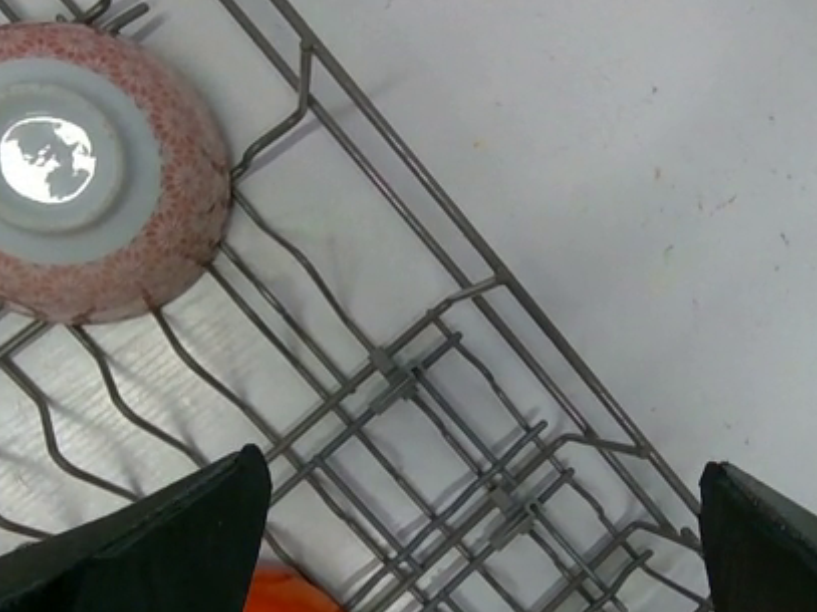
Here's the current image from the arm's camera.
In a per-half count of items, which half's total, left or right, does the pinkish patterned bowl at pixel [63, 167] not add to?
Right.
Moving the pinkish patterned bowl at pixel [63, 167] away from the photo's centre by pulling: which side is the puller on, right or left?
Left.
